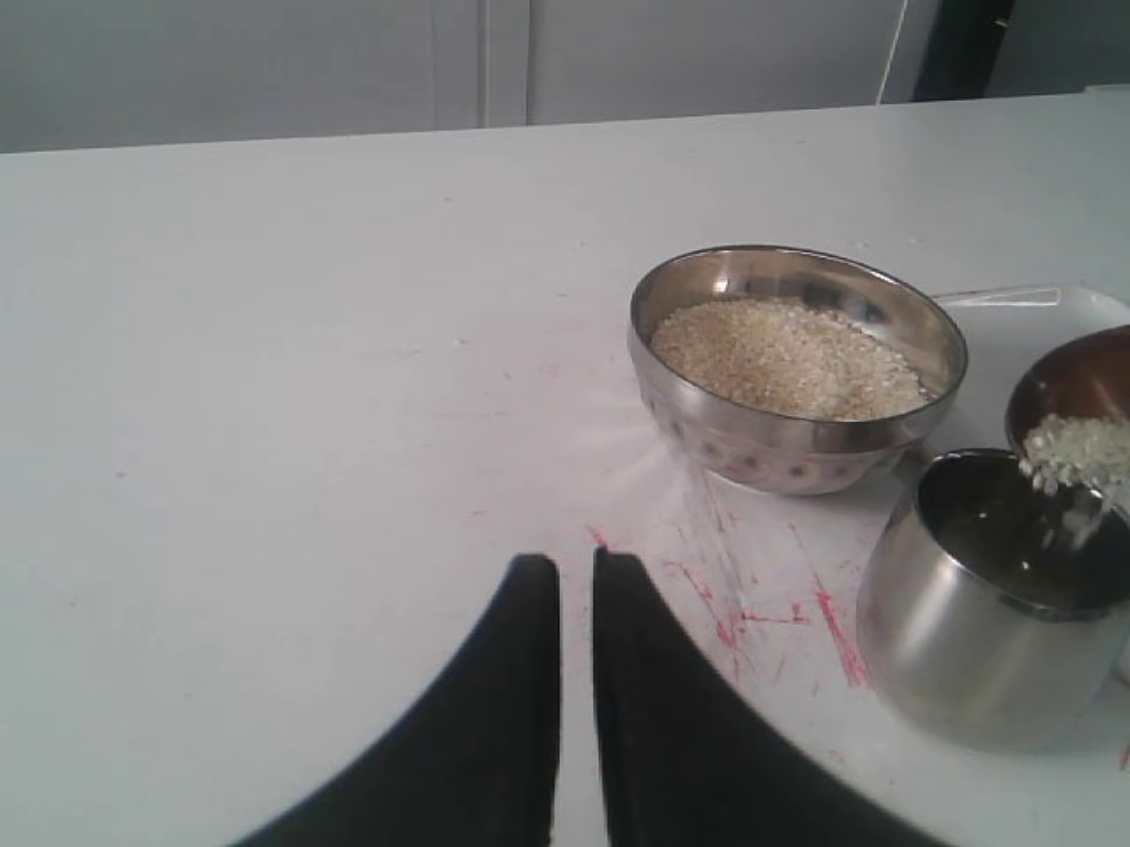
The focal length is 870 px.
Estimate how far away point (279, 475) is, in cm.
42.3
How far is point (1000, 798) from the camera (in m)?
0.309
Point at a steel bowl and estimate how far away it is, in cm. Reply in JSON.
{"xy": [795, 426], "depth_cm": 36.6}
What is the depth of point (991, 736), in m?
0.314
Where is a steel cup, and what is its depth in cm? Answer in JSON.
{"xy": [980, 609], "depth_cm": 28.7}
